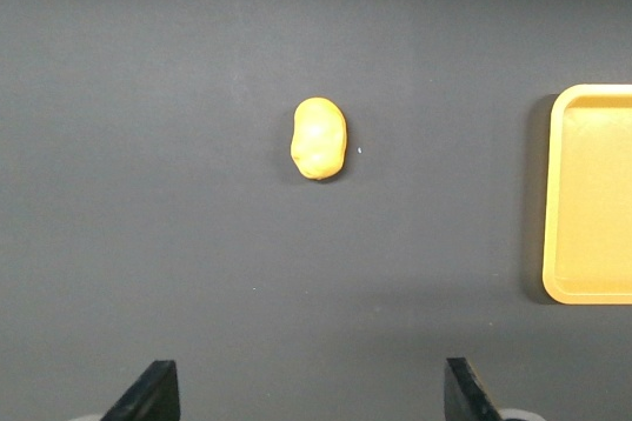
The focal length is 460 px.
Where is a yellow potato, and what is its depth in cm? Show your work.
Location: (318, 146)
Opposite edges: (315, 179), (324, 98)
Size in pixels = √((324 − 315)² + (179 − 98)²) = 81 px
True size ≈ 9.2 cm
Distance = focal length × true size ÷ size in pixels = 460 × 9.2 ÷ 81 = 52.2 cm
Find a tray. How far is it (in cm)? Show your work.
Location: (629, 224)
Opposite edges: (628, 86), (628, 302)
Size in pixels = 302 − 86 = 216 px
True size ≈ 25.7 cm
Distance = focal length × true size ÷ size in pixels = 460 × 25.7 ÷ 216 = 54.7 cm
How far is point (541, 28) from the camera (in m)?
0.54
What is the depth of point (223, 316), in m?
0.58
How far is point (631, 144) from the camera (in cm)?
55.1
